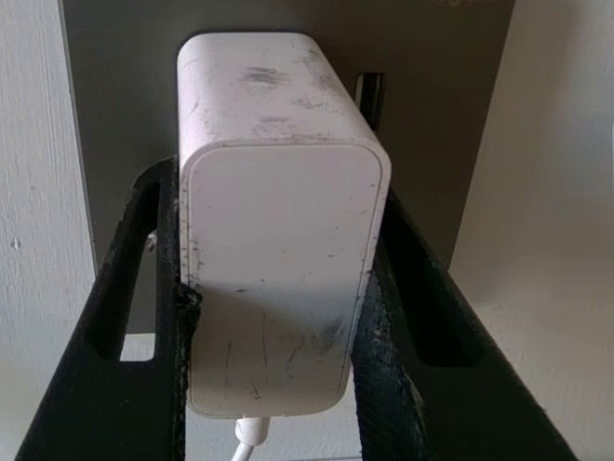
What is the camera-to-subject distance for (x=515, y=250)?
16.6cm

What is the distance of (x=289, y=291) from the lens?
0.102 m

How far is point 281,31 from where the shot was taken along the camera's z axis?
119 millimetres

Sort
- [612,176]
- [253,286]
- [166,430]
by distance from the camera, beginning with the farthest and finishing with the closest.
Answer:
[612,176] → [253,286] → [166,430]

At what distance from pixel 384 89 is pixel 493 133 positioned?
3.2 cm

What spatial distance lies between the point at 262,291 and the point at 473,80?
2.59 inches

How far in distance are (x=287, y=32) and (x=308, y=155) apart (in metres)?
0.042

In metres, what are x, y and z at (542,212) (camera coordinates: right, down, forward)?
(0.057, -0.005, 0.161)

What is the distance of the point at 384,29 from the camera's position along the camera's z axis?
122mm

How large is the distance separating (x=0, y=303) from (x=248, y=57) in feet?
0.316

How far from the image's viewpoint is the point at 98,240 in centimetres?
13.7

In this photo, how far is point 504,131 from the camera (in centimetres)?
14.7

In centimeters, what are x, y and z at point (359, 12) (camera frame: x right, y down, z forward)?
(1.0, -4.2, 11.9)

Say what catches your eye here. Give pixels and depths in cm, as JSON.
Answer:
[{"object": "dark grey wall socket", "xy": [432, 78], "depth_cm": 12.9}, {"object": "white adapter", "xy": [279, 236], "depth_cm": 9.5}]

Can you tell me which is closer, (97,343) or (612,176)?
(97,343)

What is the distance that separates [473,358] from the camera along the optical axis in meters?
0.086

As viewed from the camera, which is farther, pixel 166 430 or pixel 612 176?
pixel 612 176

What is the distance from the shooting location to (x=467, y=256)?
0.165m
